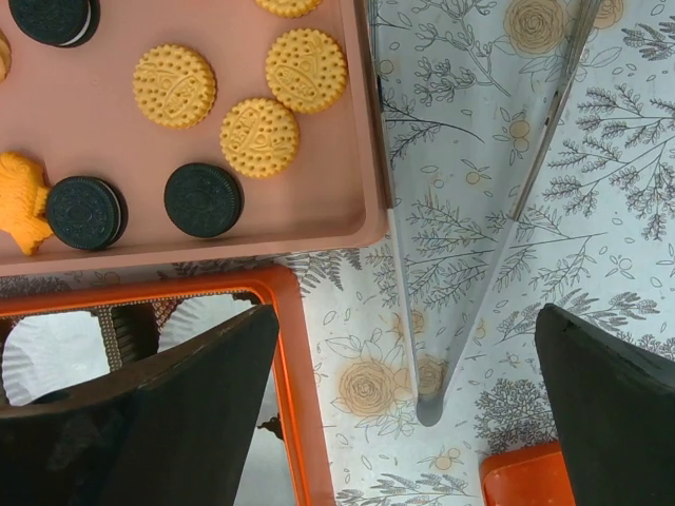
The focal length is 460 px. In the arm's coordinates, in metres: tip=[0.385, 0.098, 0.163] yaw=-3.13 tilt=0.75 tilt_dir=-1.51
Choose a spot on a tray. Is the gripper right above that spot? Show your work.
Tray: at (319, 216)
Where the gripper would land: (417, 256)
Gap right in the picture ~ -0.062 m
Gap up in the picture ~ 0.028 m
Picture right, in the arm's axes = (cos(yaw), sin(yaw)) = (cos(-3.13), sin(-3.13)) = (-1.000, -0.012)
Picture up, in the arm's axes = (-sin(yaw), cos(yaw)) = (0.012, -1.000)
Move = gap right * picture right + gap up * picture up = -0.062 * (-1.000, -0.012) + 0.028 * (0.012, -1.000) = (0.062, -0.027) m
New position = tip + move = (0.385, 0.098) + (0.062, -0.027) = (0.447, 0.071) m
Distance to move = sqrt(0.062**2 + (-0.027)**2) = 0.068 m
Lined up (within 0.02 m)? 0.068 >= 0.02, so no
